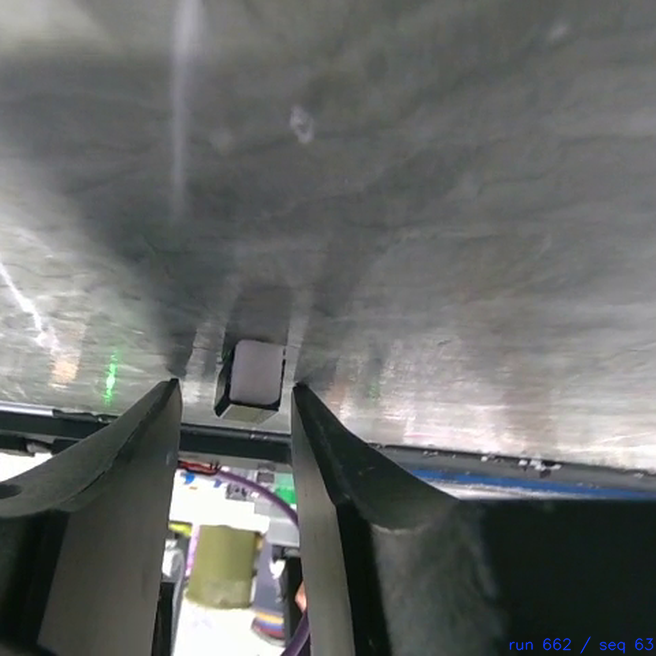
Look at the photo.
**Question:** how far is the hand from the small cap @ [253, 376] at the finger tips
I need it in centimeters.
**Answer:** 4.2 cm.

